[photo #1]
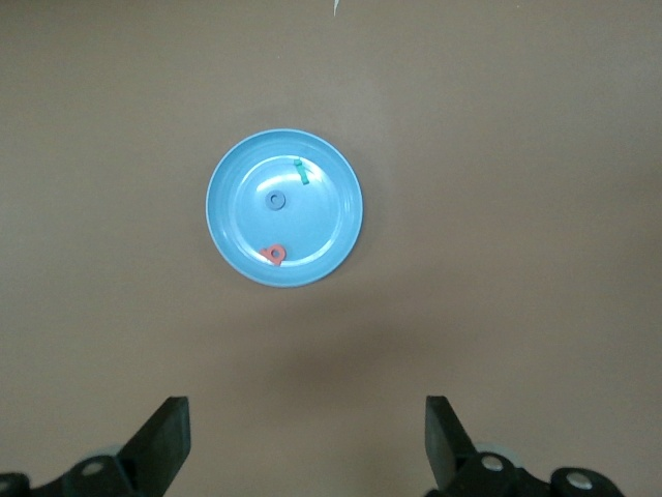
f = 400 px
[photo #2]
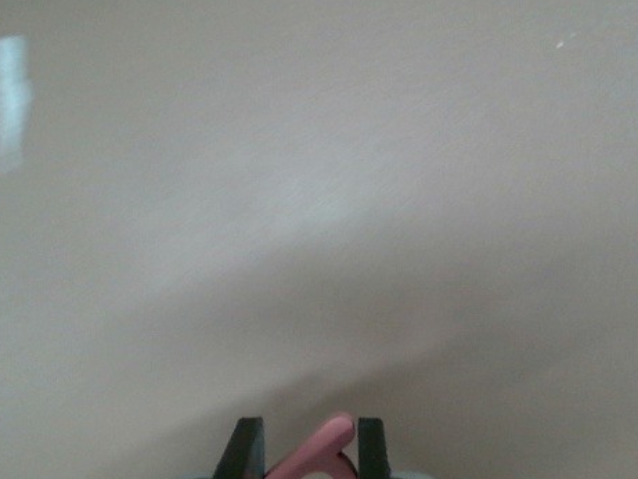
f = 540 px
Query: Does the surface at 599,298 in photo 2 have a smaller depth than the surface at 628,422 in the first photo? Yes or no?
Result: yes
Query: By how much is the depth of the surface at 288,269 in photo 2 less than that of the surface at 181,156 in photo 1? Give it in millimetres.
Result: 295 mm
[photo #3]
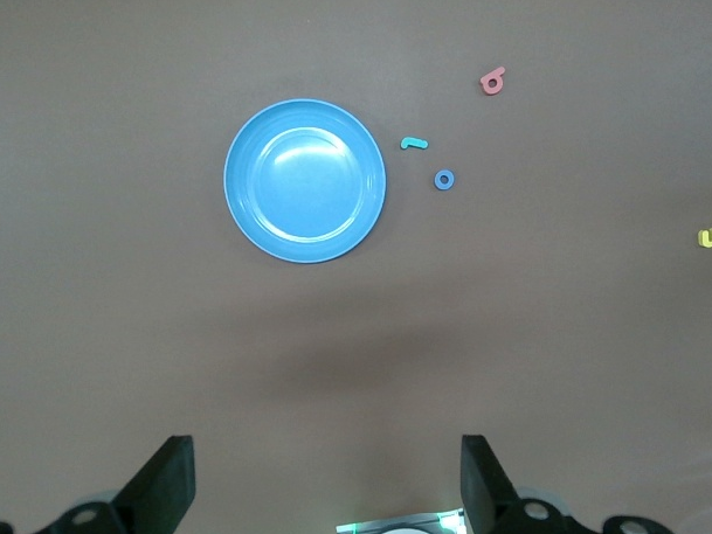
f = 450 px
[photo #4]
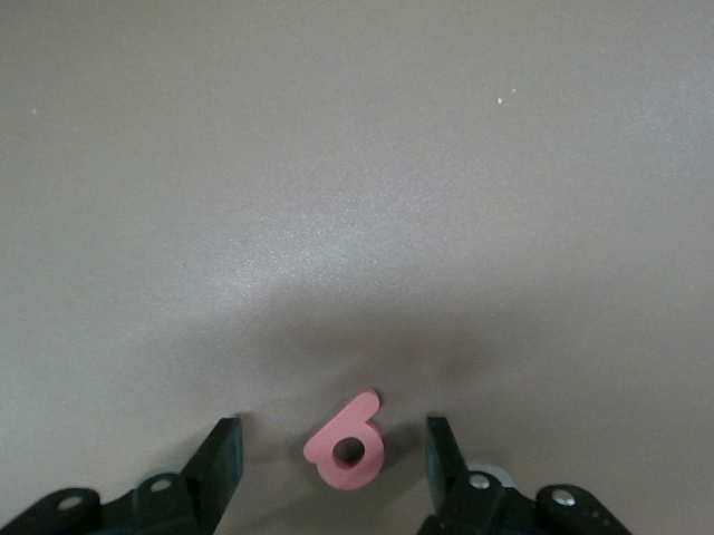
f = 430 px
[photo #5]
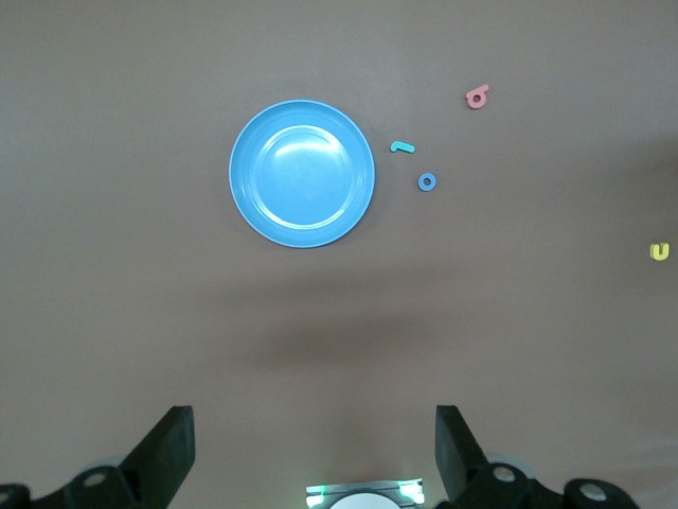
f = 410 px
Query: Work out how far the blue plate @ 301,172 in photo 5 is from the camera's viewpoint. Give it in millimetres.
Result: 574 mm
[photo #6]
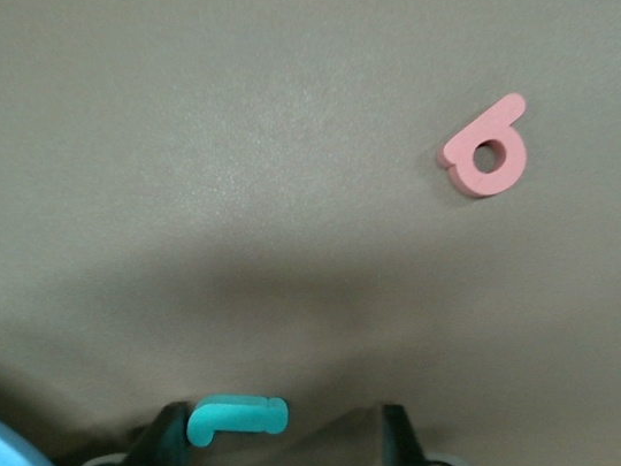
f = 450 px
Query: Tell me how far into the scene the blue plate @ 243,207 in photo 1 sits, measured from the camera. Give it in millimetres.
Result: 520 mm
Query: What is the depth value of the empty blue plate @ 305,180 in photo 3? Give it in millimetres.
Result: 573 mm
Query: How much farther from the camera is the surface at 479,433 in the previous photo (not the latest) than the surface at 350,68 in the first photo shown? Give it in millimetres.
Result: 150 mm
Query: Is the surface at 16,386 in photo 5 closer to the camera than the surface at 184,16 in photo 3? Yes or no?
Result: no
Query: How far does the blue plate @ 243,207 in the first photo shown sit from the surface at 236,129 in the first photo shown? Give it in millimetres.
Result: 100 mm
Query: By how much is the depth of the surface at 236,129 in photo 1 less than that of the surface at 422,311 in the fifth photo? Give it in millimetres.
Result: 105 mm
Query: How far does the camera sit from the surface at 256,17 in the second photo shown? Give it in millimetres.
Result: 223 mm
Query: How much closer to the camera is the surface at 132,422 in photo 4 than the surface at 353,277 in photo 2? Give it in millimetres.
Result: 63 mm
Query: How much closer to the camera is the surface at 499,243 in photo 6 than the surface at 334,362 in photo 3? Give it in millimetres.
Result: 466 mm
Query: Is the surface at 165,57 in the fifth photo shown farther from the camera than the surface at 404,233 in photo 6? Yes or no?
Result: yes
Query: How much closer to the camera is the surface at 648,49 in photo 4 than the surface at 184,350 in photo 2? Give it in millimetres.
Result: 57 mm
